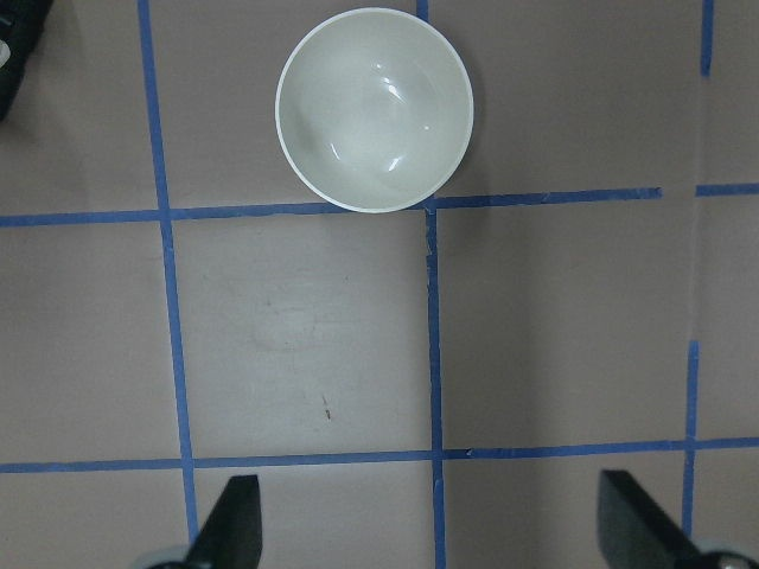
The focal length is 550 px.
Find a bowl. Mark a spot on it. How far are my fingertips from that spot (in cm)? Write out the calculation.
Where the fingertips would meet: at (425, 483), depth: about 16.0 cm
Bowl: at (375, 106), depth: about 48.1 cm
Forward = object depth - fingertip depth = 48.1 - 16.0 = 32.1 cm
Right of the fingertips: about -1.9 cm
Down from the fingertips: about -21.6 cm
Straight-line distance = sqrt(forward^2 + right^2 + down^2) = sqrt(32.1^2 + (-1.9)^2 + (-21.6)^2) = 38.7 cm
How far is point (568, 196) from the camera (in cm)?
49.2
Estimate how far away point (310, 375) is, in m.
0.52
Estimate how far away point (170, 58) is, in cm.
47.9
